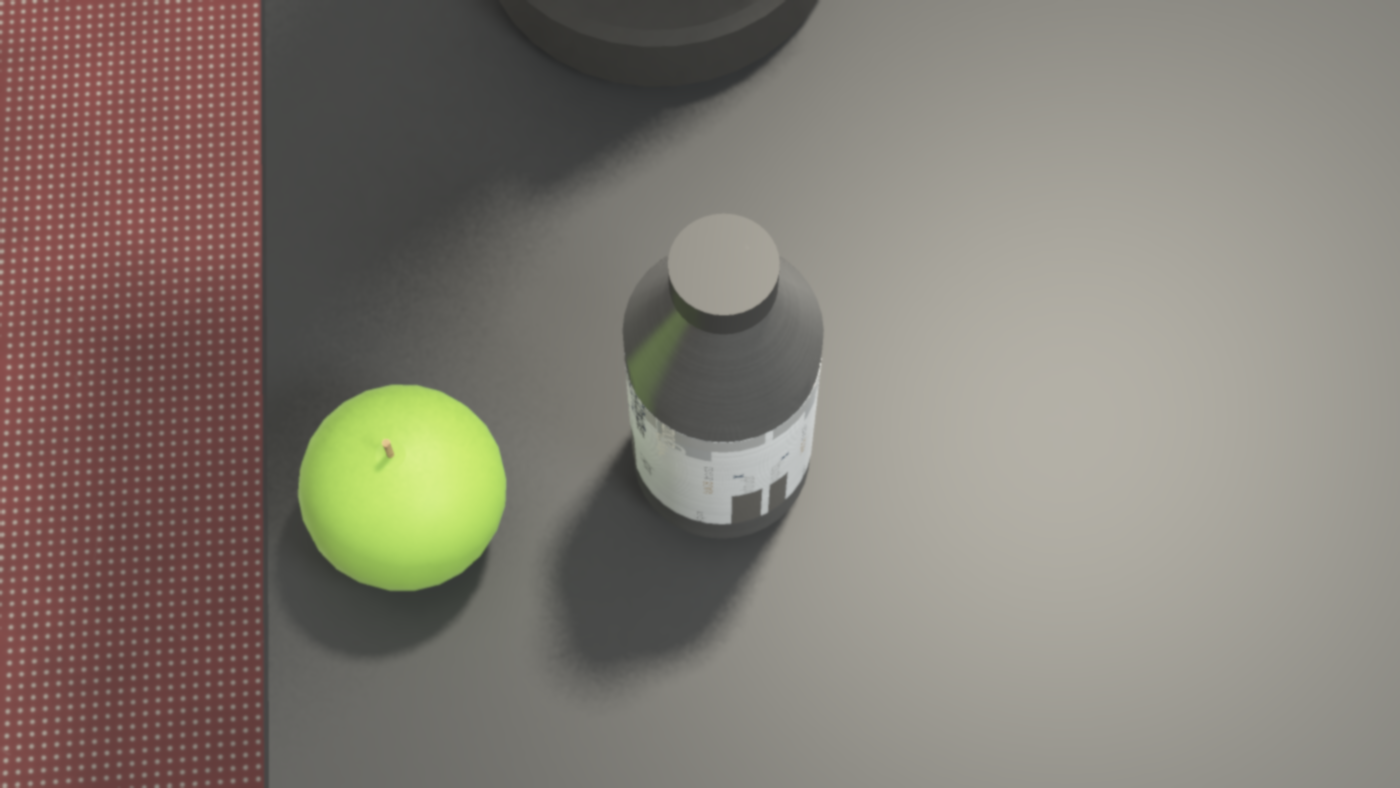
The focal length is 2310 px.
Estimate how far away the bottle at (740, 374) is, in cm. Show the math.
Physical size: about 5.5 cm
Edges: (627, 383), (819, 369)
Apparent size = sqrt((819 - 627)^2 + (383 - 369)^2) = 193 px
Depth = focal length * physical size / apparent size = 2310 * 5.5 / 193 = 65.8 cm
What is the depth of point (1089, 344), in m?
0.768
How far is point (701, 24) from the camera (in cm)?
77.4
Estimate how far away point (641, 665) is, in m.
0.727
